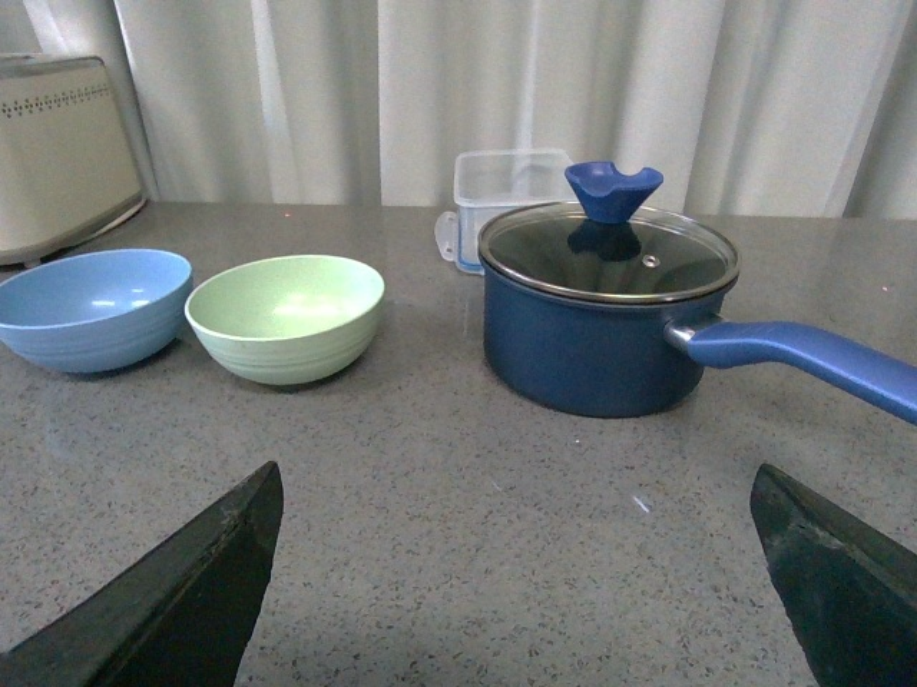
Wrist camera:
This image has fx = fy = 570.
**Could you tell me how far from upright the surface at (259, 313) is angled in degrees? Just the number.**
36

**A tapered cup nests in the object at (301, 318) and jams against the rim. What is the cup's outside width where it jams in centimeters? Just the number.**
12.5

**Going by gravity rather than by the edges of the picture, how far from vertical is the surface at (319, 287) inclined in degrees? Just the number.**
24

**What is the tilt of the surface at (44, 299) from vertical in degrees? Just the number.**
32

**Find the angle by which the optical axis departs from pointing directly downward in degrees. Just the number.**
60

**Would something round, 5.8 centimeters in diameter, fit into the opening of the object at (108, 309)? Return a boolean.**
true

